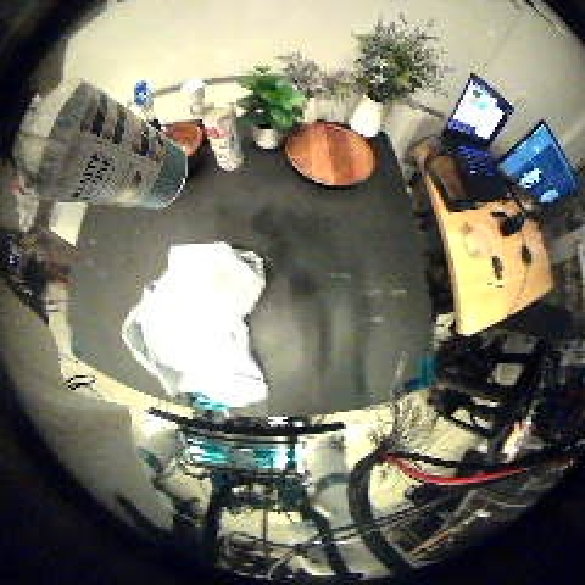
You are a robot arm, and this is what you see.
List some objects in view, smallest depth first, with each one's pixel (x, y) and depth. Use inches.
- white plastic bag: [188, 327]; 10.8 in
- green potted plant: [274, 103]; 13.8 in
- brown wooden bowl: [188, 135]; 16.7 in
- white vase: [264, 137]; 17.8 in
- round wooden plate: [327, 154]; 19.3 in
- white vase: [366, 120]; 19.7 in
- white vase: [310, 113]; 19.9 in
- white vase: [327, 108]; 23.2 in

